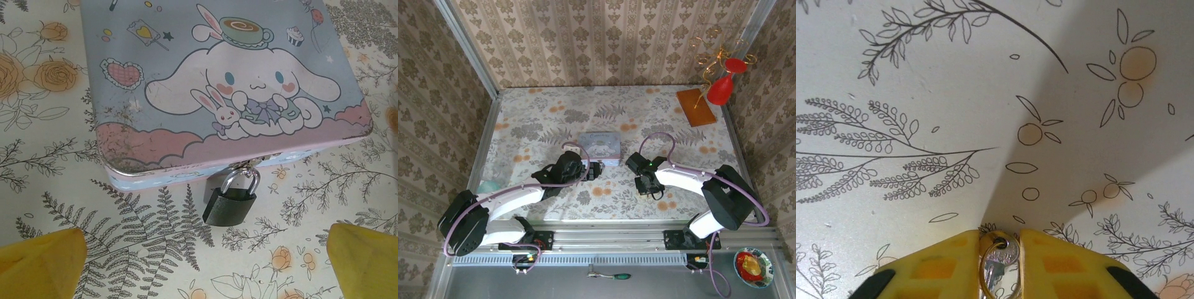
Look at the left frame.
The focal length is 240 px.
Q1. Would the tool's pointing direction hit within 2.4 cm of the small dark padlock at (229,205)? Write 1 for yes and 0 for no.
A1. 0

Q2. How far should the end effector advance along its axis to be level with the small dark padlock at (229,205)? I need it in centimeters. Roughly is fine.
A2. 6 cm.

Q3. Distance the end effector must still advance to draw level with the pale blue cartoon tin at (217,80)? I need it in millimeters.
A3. 66 mm.

